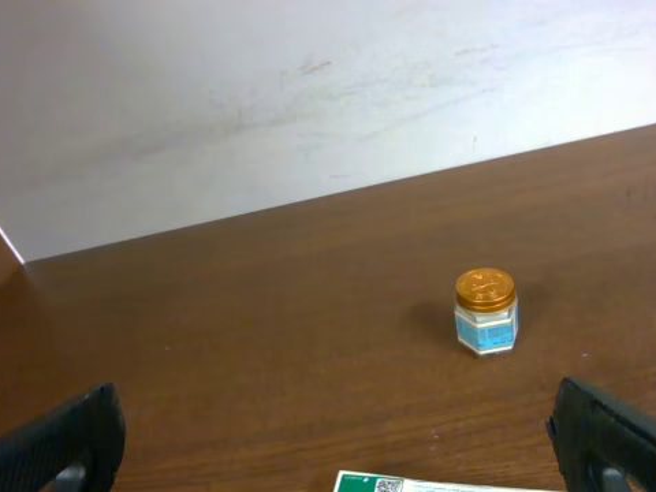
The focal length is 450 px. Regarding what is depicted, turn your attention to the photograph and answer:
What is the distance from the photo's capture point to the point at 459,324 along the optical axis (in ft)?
1.047

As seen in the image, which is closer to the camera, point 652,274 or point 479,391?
point 479,391

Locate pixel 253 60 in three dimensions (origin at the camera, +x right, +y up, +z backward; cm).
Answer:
(-9.1, 22.8, -54.9)

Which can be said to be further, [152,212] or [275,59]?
[152,212]

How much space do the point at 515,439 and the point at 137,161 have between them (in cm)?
56.6

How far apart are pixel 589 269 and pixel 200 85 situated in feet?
1.592

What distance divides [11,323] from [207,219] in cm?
26.9

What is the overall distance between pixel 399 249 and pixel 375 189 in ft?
0.550

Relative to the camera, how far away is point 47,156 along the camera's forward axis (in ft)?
2.020

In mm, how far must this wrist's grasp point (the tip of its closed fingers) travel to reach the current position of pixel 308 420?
230

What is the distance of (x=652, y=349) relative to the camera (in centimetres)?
28.5

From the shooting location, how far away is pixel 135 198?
0.645 metres

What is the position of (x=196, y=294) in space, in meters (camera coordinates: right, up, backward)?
(-0.144, -0.053, -0.490)

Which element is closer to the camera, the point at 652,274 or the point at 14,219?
the point at 652,274

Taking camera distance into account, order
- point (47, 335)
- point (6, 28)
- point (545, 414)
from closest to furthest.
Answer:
point (545, 414)
point (47, 335)
point (6, 28)

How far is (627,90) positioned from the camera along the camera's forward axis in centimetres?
55.7

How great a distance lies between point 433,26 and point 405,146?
150 mm

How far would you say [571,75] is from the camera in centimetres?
54.8

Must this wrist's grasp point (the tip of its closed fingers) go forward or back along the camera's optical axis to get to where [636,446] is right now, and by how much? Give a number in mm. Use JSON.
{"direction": "back", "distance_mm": 27}

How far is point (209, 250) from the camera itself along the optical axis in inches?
22.53

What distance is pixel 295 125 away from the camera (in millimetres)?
587

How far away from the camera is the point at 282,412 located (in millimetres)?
319

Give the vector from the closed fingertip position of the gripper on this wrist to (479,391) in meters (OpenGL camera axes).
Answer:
(0.099, -0.063, -0.197)

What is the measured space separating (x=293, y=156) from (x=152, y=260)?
9.13 inches

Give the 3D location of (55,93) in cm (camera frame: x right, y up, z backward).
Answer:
(-34.8, 19.5, -57.3)

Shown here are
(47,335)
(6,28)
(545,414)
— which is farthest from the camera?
(6,28)

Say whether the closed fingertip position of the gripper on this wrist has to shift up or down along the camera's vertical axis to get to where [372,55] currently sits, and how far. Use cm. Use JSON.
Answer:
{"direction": "up", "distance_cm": 26.8}
